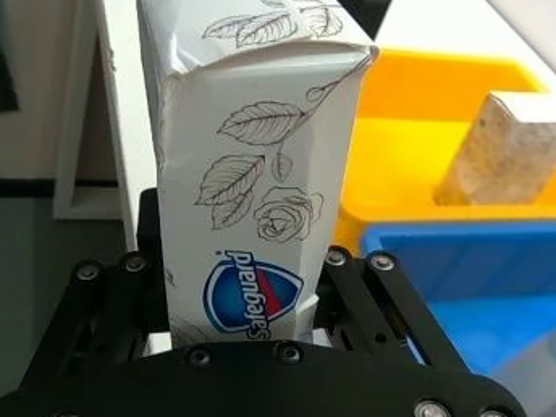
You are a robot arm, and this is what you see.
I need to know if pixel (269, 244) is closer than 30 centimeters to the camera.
yes

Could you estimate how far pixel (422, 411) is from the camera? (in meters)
0.117 meters

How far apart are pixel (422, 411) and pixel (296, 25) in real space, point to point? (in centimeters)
6.9 centimeters

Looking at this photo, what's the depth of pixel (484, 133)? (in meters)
0.473 meters

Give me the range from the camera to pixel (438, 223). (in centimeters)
40.0 centimeters

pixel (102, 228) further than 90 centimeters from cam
yes

